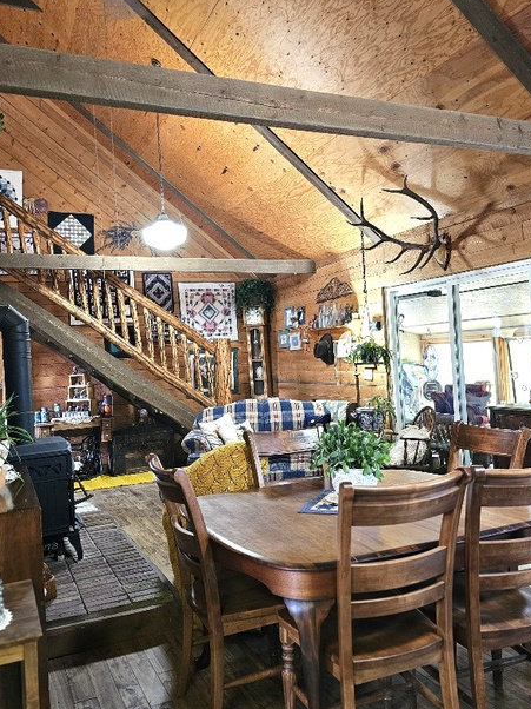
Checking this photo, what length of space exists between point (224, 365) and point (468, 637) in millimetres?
4948

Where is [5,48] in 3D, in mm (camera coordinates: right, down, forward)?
(-1149, -1349, 2472)

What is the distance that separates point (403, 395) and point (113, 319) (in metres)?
3.49

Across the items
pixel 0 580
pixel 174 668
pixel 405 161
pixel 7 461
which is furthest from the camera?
pixel 405 161

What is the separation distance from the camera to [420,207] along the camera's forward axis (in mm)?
5748

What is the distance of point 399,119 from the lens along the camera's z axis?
3304mm

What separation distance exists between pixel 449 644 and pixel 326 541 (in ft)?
1.69

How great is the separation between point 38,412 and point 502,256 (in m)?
6.05

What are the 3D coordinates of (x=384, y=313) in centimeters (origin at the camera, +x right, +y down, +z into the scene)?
(138, -48, 673)

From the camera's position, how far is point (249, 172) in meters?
6.64

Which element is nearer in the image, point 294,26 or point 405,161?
point 294,26

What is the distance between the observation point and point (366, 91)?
461cm

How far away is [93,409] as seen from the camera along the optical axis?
8.04 meters

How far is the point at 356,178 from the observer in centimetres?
574

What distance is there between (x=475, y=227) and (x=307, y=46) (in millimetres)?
2210

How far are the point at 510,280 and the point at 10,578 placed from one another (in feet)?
15.1

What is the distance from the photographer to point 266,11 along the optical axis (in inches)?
174

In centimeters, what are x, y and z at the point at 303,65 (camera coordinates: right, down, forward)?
(31, -237, 468)

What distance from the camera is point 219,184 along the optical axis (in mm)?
7202

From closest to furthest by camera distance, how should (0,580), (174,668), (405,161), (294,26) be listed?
(0,580), (174,668), (294,26), (405,161)

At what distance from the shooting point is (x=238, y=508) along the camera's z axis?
8.29ft

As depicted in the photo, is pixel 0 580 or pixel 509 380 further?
pixel 509 380

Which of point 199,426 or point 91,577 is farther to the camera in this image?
point 199,426
